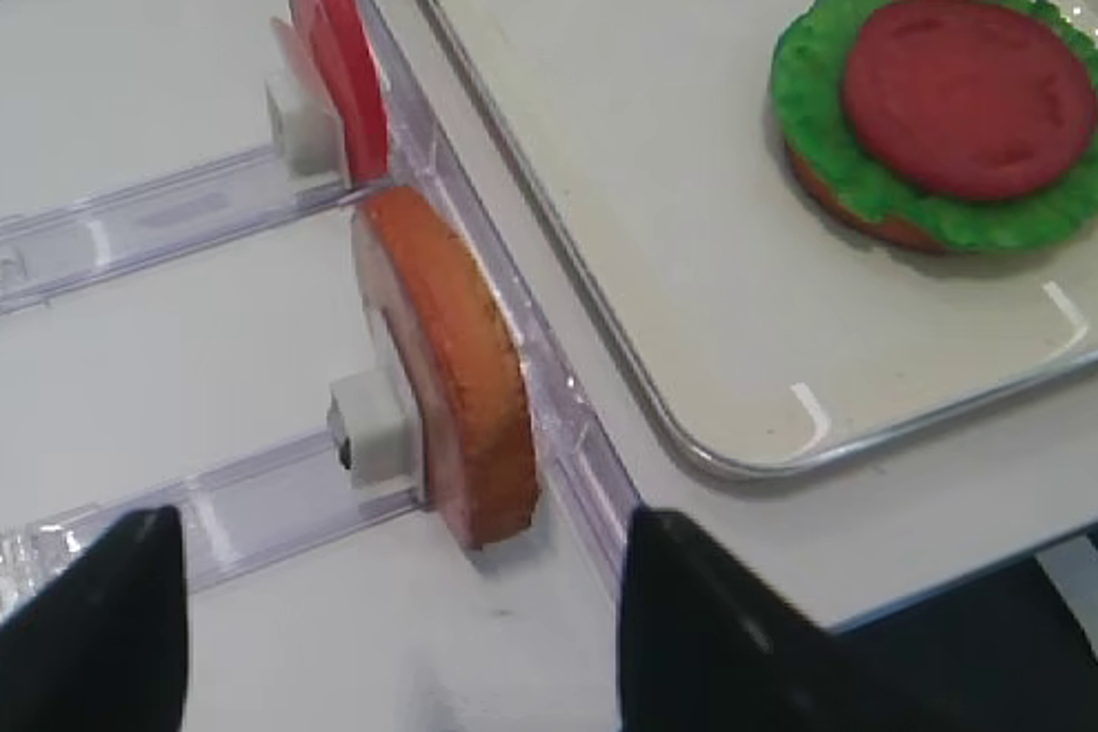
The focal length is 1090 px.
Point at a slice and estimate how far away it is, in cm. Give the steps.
Pixel: (421, 279)
Endpoints: (395, 190), (510, 536)
Span in the image = sqrt((510 - 395)**2 + (536 - 190)**2) = 365 px
Real span ~ 9.1 cm
Depth = focal length * real span / span in the image = 1090 * 9.1 / 365 = 27.2 cm
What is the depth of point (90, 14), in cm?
43.5
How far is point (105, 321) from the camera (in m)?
0.361
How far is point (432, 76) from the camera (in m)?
0.411
